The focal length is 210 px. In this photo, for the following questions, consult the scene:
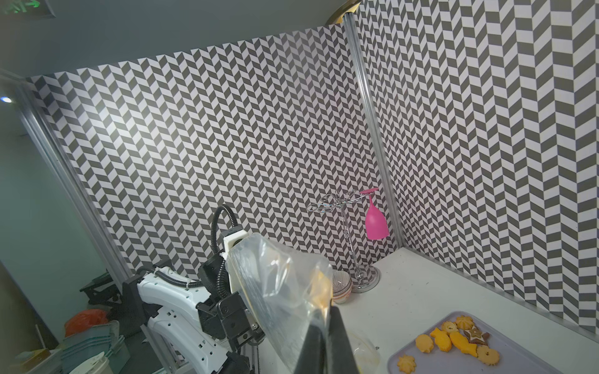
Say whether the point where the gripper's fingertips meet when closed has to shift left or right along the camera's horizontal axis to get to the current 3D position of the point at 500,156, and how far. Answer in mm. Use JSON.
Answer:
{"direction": "right", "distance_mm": 450}

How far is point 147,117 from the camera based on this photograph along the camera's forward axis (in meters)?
0.626

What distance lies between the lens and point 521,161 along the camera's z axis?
17.79 inches

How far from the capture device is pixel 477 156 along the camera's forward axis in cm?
53.0

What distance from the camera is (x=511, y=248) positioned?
1.750 ft

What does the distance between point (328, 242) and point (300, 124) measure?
17.41 inches

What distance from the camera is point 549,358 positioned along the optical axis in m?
0.411

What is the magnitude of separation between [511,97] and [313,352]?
0.599 meters

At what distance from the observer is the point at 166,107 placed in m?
0.638

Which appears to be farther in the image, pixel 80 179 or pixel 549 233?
pixel 80 179

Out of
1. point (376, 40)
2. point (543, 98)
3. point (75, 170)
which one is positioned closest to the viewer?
point (543, 98)

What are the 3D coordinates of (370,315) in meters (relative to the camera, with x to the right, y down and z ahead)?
(0.199, 0.355, 0.643)

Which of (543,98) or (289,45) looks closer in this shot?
(543,98)

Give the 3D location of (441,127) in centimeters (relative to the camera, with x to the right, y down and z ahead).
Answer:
(38.6, -16.9, 59.5)

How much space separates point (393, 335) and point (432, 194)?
425 mm

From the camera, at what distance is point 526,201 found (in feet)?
1.541

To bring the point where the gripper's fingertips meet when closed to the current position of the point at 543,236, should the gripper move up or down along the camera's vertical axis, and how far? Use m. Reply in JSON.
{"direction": "down", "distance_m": 0.042}

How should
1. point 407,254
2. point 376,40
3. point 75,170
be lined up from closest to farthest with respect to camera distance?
point 75,170 < point 376,40 < point 407,254

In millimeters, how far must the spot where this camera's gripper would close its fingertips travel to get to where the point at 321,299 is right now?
10

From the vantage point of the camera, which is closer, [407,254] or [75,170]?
[75,170]

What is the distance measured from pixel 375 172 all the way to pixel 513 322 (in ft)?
1.866

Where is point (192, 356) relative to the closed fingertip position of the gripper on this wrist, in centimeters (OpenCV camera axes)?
(-24.8, 28.8, 36.6)

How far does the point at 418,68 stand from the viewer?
59.4 cm

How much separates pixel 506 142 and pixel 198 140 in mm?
815

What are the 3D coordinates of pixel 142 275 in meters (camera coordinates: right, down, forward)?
(-0.361, 0.175, 0.465)

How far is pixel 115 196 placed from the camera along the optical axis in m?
0.621

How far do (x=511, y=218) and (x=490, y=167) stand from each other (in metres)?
0.127
